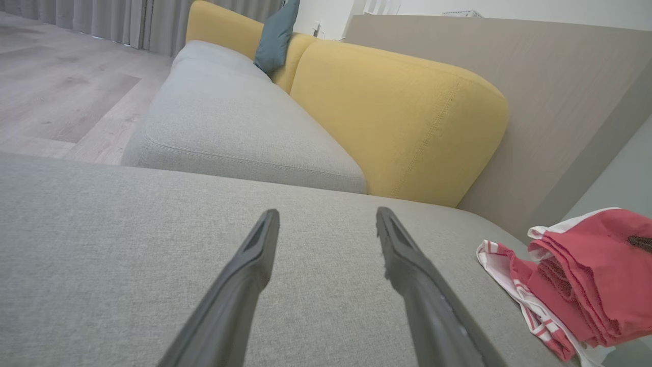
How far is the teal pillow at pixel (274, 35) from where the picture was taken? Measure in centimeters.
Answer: Looks like 160.4 cm.
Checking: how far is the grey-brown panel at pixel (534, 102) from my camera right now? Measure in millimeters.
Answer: It's 676 mm away.
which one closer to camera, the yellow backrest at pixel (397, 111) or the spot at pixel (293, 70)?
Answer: The yellow backrest at pixel (397, 111) sits closer.
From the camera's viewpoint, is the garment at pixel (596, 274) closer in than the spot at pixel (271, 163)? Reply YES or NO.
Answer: YES
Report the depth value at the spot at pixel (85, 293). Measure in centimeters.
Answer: Depth: 15.6 cm.
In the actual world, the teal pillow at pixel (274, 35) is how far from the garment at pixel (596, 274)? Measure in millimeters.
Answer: I get 1864 mm.
